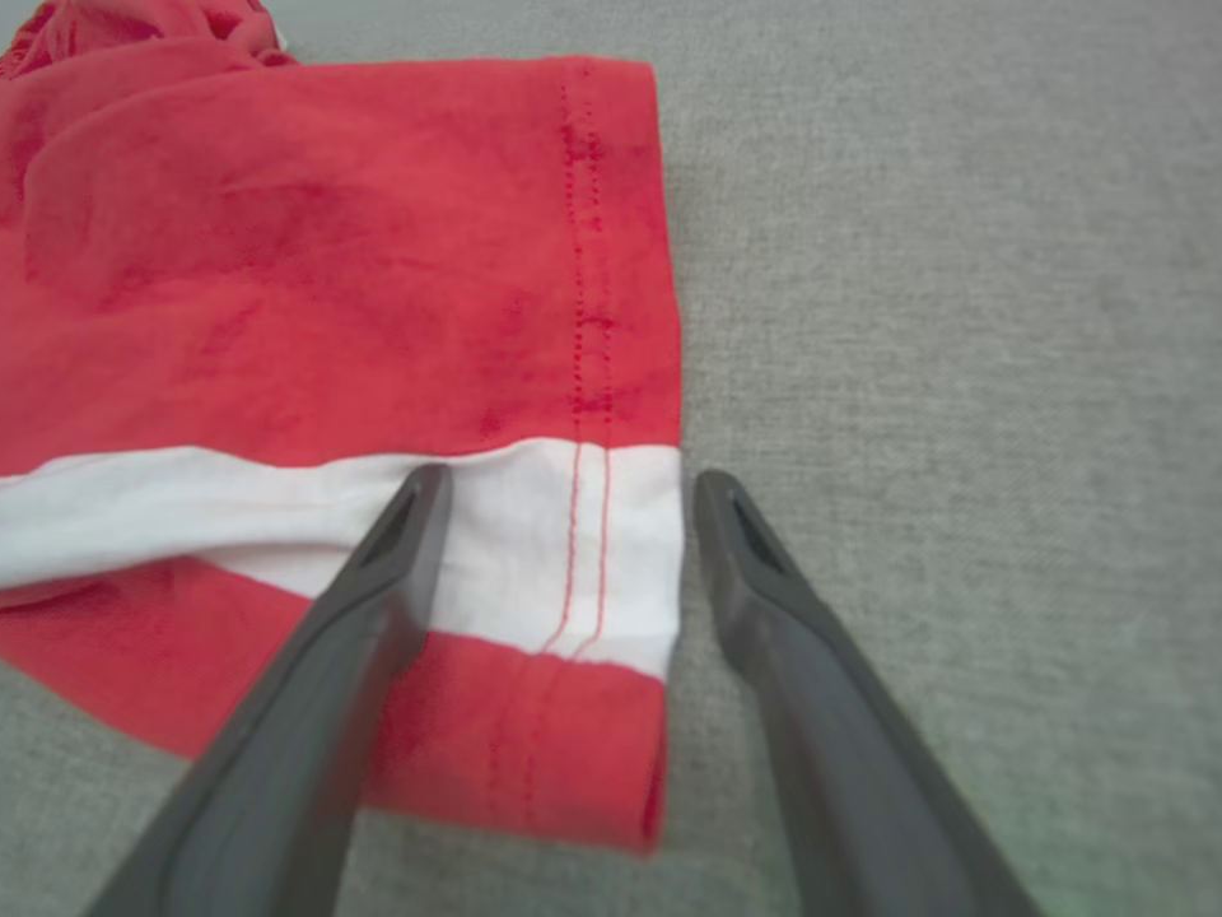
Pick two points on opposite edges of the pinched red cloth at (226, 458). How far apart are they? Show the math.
Actual size ≈ 13.4 cm
Endpoints: (178, 751), (292, 60)
Size in pixels = sqrt((292 - 178)^2 + (751 - 60)^2) = 700 px
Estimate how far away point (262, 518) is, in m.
0.10
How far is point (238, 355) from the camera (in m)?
0.12
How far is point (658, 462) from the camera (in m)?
0.10
